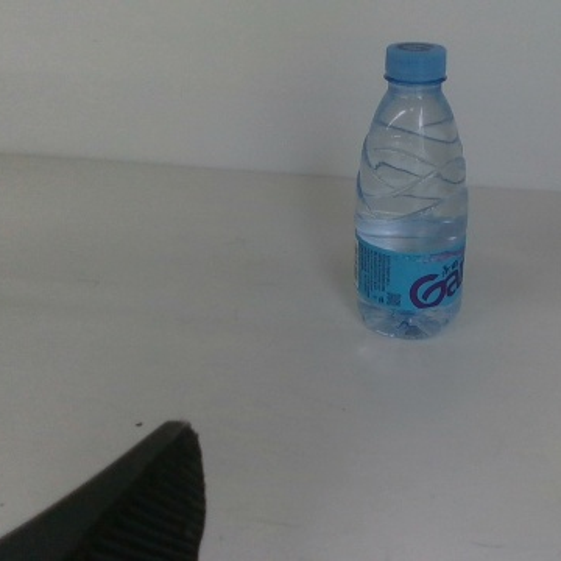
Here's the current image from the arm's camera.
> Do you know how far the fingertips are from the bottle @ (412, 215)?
27.2 centimeters
